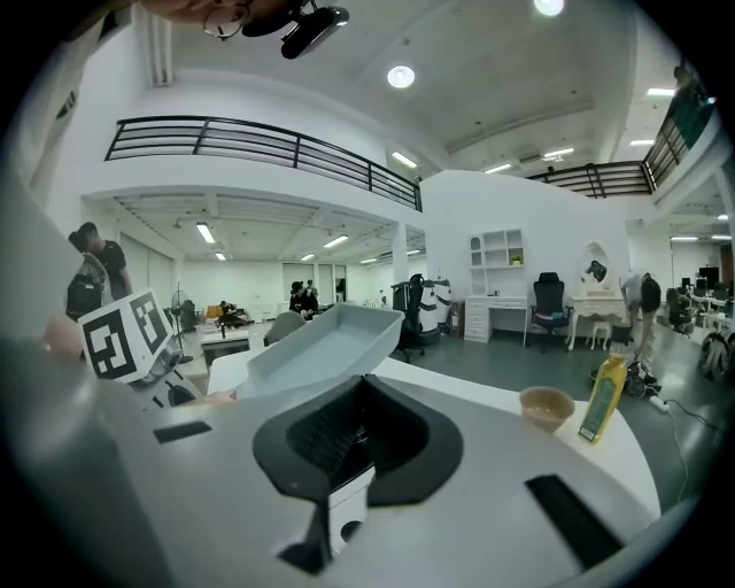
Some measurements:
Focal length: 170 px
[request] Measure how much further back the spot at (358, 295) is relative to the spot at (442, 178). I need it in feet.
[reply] 12.3 ft
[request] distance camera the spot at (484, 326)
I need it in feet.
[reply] 8.4 ft
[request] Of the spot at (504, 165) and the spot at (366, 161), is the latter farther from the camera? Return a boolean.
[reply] False
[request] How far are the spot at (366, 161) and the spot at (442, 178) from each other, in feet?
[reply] 5.7 ft
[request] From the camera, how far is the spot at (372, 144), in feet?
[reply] 11.8 ft
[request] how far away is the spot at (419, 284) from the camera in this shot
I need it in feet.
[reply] 7.2 ft
